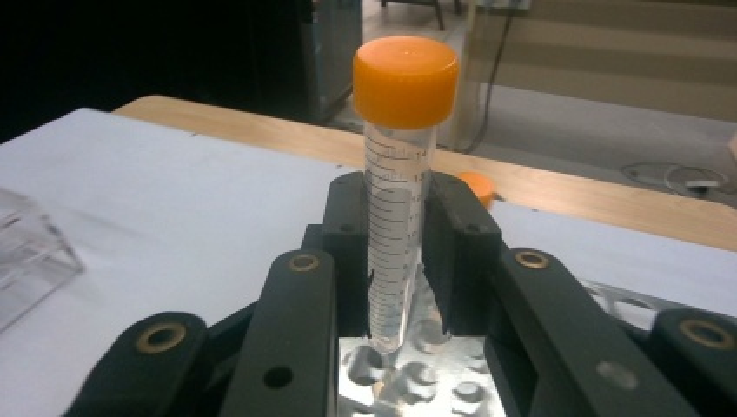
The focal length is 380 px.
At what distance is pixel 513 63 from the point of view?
1.318m

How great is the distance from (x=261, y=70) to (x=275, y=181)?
3.789 ft

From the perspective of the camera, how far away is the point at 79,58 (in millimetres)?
1046

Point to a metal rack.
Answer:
(418, 383)

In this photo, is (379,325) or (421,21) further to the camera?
(421,21)

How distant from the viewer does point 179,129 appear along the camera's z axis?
477mm

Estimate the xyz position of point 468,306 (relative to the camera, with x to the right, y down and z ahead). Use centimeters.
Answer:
(2.2, 2.1, 8.1)

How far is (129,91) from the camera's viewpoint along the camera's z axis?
1218 mm

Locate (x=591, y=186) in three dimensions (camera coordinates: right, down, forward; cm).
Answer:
(24.2, -2.3, 40.6)

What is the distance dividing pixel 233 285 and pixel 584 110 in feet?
6.999

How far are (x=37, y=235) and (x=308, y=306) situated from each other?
30.2cm

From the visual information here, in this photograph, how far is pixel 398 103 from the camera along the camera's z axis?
6.6cm

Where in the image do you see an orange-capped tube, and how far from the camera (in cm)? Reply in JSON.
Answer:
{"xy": [395, 216], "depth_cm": 8.9}

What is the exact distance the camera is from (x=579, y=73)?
4.114ft

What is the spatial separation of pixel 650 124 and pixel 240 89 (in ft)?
6.256

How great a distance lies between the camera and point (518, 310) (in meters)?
0.064

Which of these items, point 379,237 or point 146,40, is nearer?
point 379,237

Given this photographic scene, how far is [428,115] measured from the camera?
69 millimetres

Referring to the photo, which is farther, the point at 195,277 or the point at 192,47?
the point at 192,47
